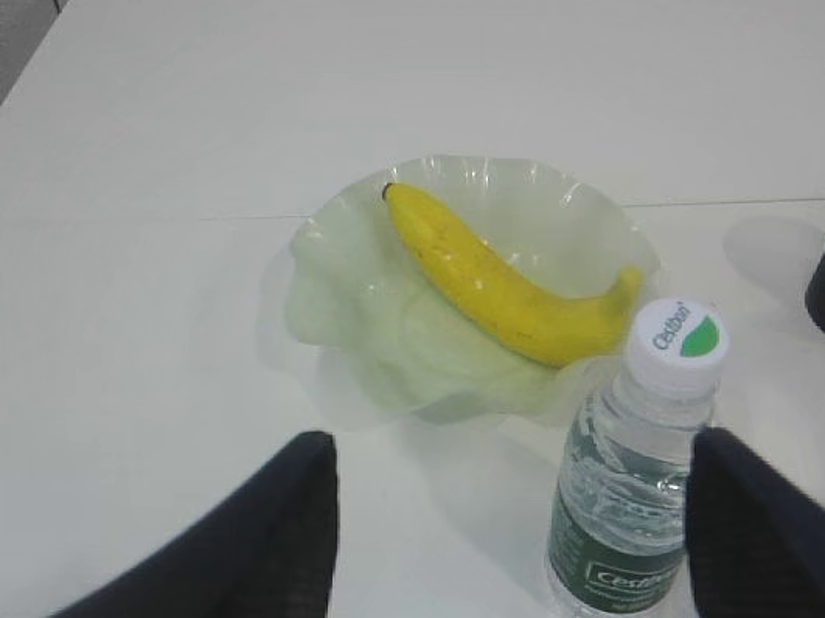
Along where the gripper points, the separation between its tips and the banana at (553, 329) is 0.29 metres.
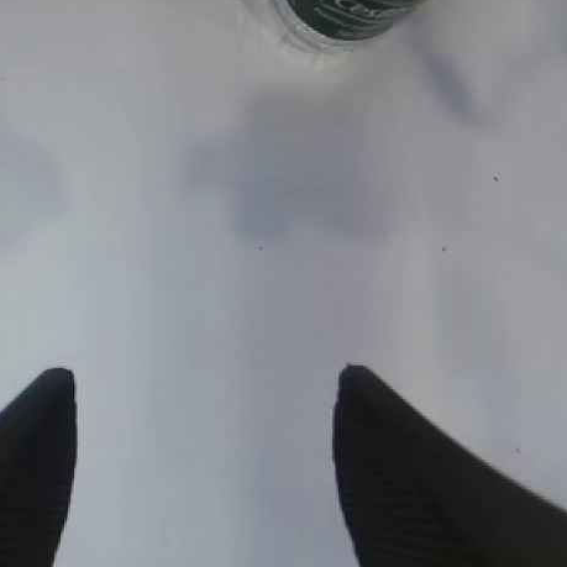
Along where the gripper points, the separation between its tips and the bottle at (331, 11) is 0.14 metres.
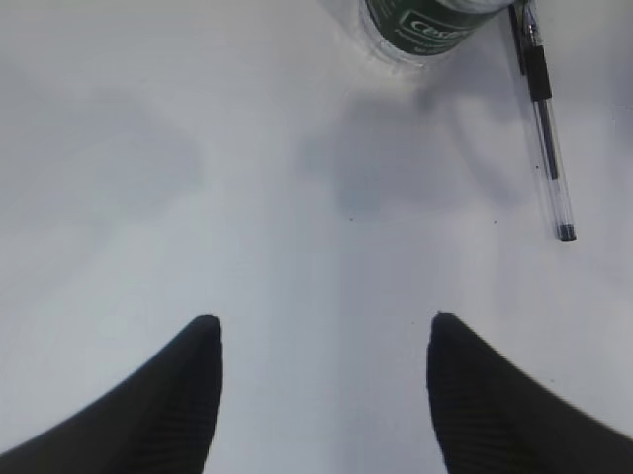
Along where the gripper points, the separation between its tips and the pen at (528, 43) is 0.19 metres.
